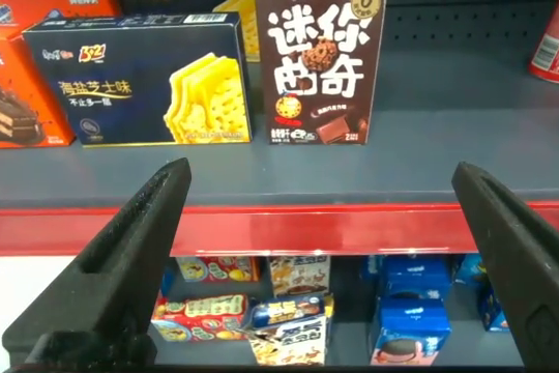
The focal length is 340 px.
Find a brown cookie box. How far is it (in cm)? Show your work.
Location: (319, 34)
Edges: (263, 72), (375, 72)
Size in pixels = 375 - 263 = 112 px
Physical size ≈ 8.6 cm
Depth = focal length · physical size / size in pixels = 340 · 8.6 / 112 = 26.1 cm
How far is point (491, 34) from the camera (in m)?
0.45
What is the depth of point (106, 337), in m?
0.07
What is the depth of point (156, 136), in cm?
30.3
